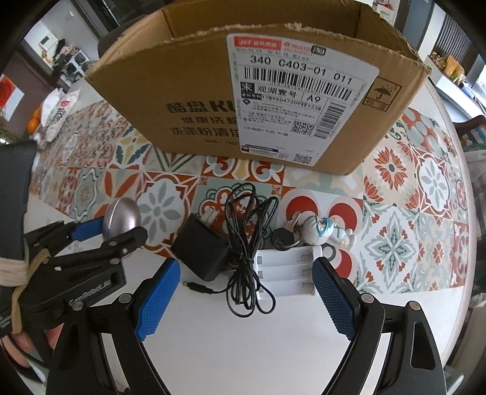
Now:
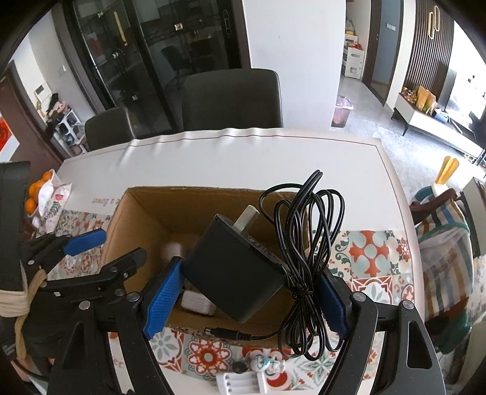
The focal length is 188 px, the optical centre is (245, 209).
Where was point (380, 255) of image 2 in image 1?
[431, 136]
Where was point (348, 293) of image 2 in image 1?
on the gripper
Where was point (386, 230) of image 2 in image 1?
[432, 118]
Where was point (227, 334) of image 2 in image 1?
on the gripper
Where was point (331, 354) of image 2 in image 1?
[403, 234]
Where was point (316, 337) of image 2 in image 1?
[386, 202]
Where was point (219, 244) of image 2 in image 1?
moved
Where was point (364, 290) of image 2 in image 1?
[423, 162]
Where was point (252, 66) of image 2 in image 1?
out of view
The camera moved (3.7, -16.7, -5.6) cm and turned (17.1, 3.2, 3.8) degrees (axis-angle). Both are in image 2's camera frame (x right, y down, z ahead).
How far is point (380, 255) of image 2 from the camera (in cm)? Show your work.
Match in image 1: (431, 136)
Lens distortion: too large to triangulate
Estimated depth ~ 27.5 cm
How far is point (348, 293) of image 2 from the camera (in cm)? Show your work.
Match in image 1: it moves with the camera, so can't triangulate
Estimated depth ~ 7.5 cm
